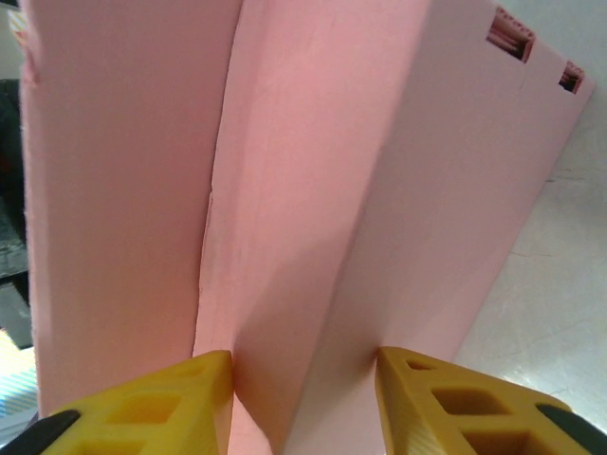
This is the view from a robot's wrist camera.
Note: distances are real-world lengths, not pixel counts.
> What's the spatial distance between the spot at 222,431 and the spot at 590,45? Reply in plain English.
About 15.0 centimetres.
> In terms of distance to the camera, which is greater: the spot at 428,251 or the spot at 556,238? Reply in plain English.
the spot at 556,238
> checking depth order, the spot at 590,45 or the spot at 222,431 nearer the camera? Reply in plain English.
Going with the spot at 222,431.
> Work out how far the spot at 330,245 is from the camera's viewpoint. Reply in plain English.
Depth: 6.6 centimetres.
